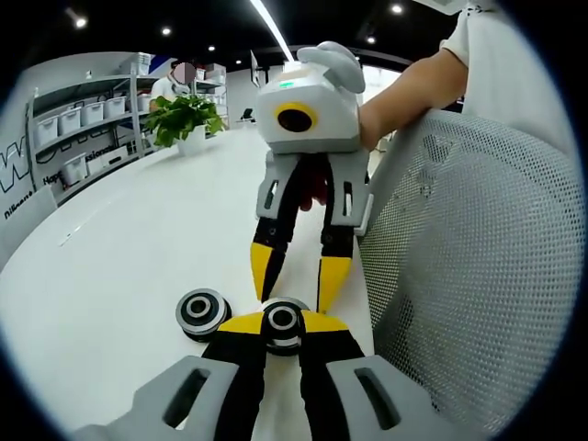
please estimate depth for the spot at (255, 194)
Around 0.345 metres.
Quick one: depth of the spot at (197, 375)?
That's 0.048 metres.
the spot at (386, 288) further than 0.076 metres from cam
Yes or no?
yes
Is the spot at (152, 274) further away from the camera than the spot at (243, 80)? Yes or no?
no
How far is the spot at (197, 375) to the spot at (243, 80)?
roughly 5.839 metres
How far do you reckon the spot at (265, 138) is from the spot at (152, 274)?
Approximately 0.186 metres.
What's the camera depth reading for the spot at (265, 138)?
The camera is 0.141 metres from the spot at (265, 138).
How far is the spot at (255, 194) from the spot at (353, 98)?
Around 0.254 metres.
